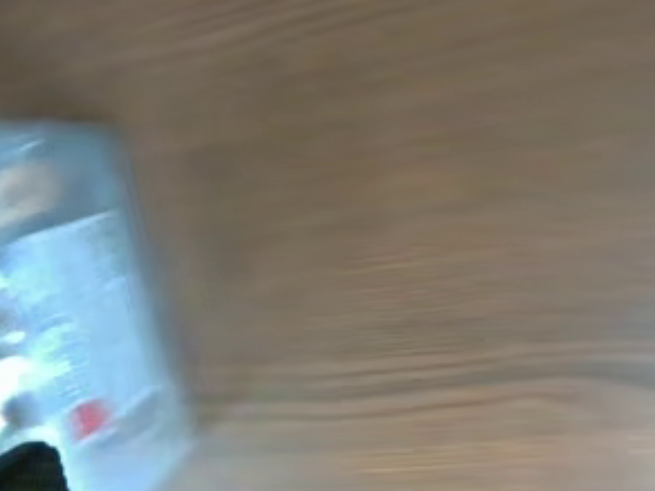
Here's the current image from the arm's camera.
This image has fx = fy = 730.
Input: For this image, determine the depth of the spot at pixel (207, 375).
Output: 14.1 in
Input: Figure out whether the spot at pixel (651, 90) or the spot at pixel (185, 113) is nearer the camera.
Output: The spot at pixel (651, 90)
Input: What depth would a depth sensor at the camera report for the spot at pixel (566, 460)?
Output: 12.1 in
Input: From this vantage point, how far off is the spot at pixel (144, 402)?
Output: 13.3 in
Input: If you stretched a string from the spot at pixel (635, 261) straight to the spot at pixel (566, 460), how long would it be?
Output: 3.7 in
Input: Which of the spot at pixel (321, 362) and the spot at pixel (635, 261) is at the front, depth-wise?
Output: The spot at pixel (635, 261)
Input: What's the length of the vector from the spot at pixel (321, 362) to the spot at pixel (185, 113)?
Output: 5.0 in
